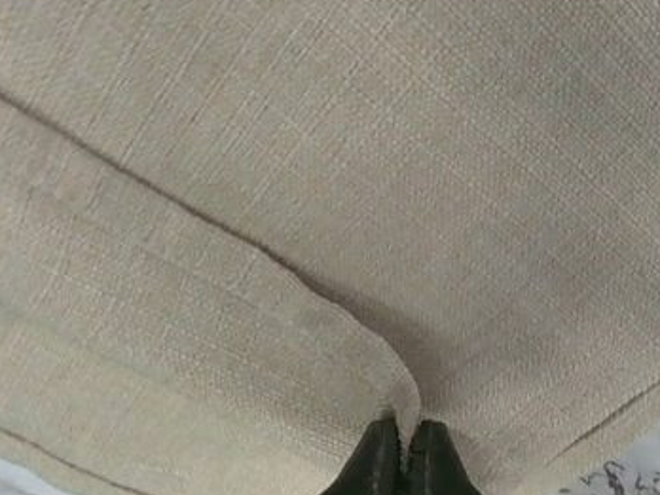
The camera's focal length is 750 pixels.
how far is the hand from the cloth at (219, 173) at the finger tips
Use centimetres. Tell me briefly.
Roughly 6 centimetres.
